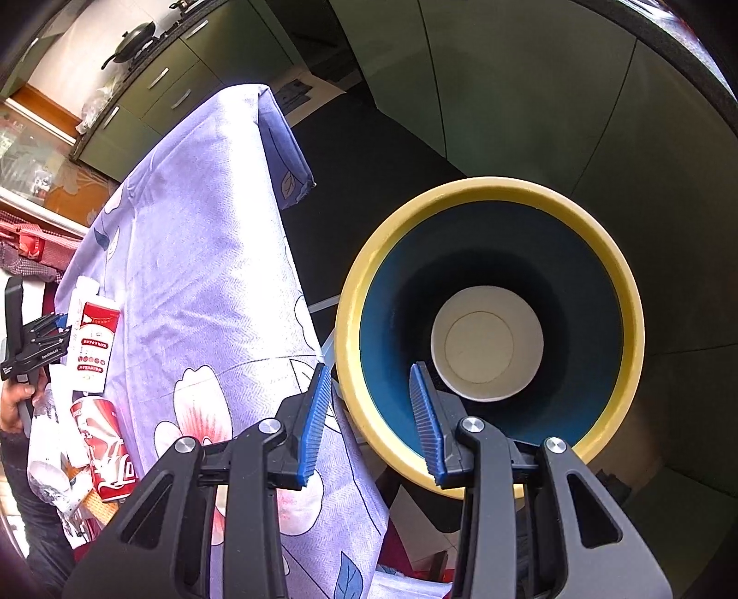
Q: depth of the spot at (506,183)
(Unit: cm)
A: 17.4 cm.
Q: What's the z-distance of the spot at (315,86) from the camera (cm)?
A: 119.6 cm.
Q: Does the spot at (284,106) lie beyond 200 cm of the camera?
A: No.
